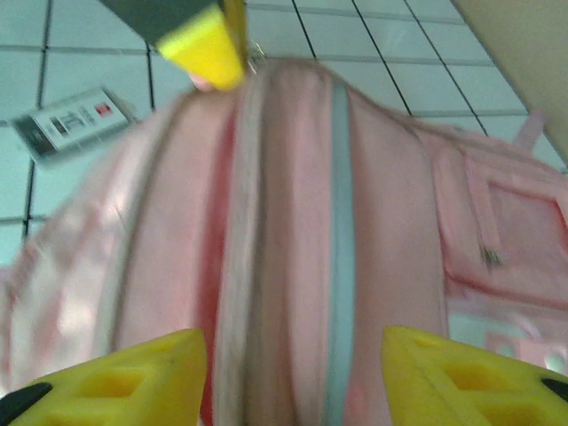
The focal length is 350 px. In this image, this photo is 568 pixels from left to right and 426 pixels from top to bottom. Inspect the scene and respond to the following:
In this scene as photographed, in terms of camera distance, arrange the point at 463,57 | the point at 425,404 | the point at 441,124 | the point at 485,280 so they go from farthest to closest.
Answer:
the point at 463,57 > the point at 441,124 > the point at 485,280 > the point at 425,404

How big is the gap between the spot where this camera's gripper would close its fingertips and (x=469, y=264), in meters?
0.179

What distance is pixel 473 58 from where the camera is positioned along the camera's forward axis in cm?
52.6

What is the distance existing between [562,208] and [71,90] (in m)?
0.455

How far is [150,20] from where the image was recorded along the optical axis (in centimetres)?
14.5

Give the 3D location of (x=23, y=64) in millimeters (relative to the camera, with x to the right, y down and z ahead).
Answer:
(-257, -151, 343)

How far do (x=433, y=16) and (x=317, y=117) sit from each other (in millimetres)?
519

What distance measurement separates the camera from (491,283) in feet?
0.742

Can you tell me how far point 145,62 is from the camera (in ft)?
1.242

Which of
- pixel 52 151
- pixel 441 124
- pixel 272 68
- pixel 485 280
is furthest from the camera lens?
pixel 441 124

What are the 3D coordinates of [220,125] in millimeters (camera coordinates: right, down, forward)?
(-31, -44, 169)

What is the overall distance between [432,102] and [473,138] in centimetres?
15.5

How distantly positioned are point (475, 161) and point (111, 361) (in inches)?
11.75

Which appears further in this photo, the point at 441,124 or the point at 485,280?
the point at 441,124

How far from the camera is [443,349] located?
7.4 centimetres

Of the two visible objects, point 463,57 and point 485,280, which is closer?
point 485,280

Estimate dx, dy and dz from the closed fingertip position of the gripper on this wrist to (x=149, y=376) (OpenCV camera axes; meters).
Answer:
(-0.028, -0.004, -0.026)

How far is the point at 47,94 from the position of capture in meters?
0.332

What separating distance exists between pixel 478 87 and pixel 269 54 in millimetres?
300

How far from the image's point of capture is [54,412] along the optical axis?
0.058m

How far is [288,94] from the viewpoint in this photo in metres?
0.182

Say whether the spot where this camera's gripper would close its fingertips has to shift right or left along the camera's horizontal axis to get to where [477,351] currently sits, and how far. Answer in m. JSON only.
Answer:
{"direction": "right", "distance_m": 0.038}

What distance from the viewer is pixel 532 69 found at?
51.0 centimetres

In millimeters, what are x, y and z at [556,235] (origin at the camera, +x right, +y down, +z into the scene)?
(214, 15, 271)

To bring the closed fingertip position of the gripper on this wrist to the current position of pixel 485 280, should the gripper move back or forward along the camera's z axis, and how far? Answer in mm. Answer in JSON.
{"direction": "forward", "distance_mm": 132}

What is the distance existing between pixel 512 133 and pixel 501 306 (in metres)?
0.330

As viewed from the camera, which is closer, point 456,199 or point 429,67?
point 456,199
